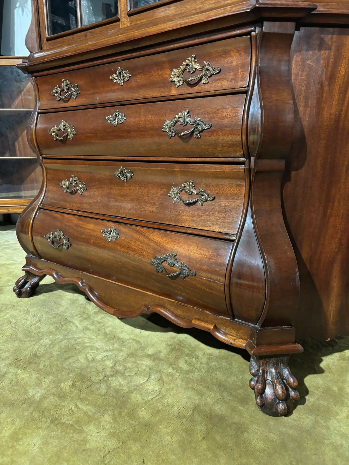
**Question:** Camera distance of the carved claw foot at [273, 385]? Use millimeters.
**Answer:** About 1206 millimeters

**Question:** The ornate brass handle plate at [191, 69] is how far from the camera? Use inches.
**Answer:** About 48 inches

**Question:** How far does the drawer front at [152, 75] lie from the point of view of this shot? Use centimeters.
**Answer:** About 131 centimeters

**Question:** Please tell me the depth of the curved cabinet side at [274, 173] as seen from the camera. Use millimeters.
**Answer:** About 1190 millimeters

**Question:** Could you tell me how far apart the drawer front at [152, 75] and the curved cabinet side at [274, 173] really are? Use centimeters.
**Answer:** About 46 centimeters

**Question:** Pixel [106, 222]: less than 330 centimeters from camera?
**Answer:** Yes

